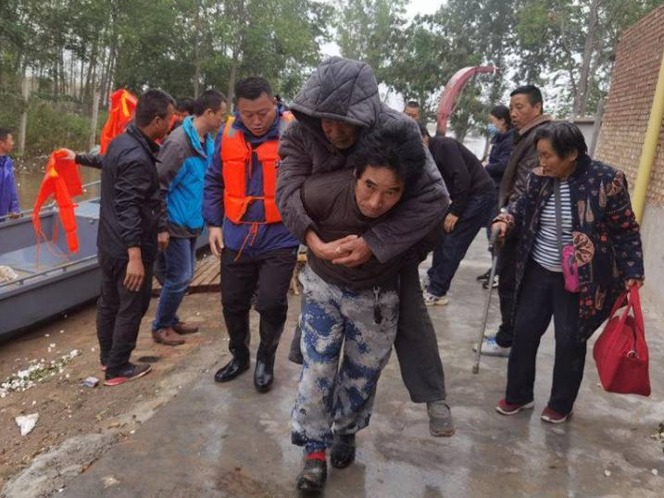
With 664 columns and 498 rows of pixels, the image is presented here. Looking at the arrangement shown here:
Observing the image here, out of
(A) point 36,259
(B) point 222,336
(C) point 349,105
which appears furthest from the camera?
(A) point 36,259

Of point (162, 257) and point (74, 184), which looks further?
point (74, 184)

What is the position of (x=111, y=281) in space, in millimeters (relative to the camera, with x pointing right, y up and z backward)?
(-1474, -219, -3599)

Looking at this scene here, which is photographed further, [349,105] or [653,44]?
[653,44]

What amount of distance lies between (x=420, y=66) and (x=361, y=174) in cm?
2378

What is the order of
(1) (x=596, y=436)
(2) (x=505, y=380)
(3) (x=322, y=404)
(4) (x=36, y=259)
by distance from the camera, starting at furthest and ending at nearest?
(4) (x=36, y=259) > (2) (x=505, y=380) > (1) (x=596, y=436) > (3) (x=322, y=404)

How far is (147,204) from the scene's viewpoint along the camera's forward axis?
11.3 ft

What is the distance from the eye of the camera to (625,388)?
2.75 meters

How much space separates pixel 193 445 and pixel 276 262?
108 centimetres

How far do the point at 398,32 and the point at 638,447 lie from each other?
81.0 ft

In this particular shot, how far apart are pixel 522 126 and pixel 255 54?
1703cm

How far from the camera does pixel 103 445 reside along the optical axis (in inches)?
106

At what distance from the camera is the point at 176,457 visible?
257 cm

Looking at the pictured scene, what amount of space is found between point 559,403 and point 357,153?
2.01 m

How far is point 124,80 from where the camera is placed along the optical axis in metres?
20.9

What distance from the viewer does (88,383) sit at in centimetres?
384

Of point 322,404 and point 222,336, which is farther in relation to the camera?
point 222,336

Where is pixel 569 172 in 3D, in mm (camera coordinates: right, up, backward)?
(1207, 390, -2793)

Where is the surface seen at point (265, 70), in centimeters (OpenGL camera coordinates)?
(-257, 686, -2074)

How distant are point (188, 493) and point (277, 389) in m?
1.04

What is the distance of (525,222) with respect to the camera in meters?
3.04

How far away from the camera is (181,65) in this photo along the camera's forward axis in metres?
20.2

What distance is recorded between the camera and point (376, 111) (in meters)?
1.97
